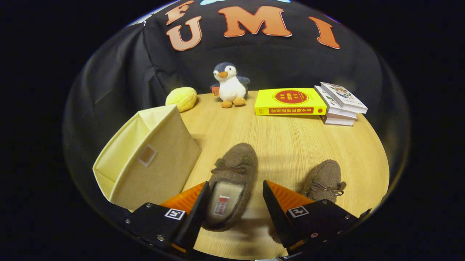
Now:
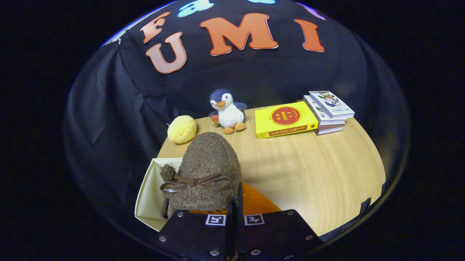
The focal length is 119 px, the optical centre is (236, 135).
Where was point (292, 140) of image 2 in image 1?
[295, 123]
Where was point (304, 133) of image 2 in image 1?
[310, 119]
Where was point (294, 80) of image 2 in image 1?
[306, 69]
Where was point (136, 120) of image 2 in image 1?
[142, 92]
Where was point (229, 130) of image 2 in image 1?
[227, 103]
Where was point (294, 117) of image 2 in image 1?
[300, 98]
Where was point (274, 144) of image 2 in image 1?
[273, 122]
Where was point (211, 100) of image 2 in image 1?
[214, 71]
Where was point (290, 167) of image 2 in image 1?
[286, 149]
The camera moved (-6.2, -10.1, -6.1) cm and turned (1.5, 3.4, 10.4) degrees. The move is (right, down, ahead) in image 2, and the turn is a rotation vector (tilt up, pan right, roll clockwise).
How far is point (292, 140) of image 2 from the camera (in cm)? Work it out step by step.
In image 1: (295, 123)
Lens distortion: too large to triangulate
Depth ≈ 45.2 cm
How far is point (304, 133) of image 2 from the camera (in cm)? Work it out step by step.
In image 1: (310, 119)
Lens distortion: too large to triangulate
Depth ≈ 45.8 cm
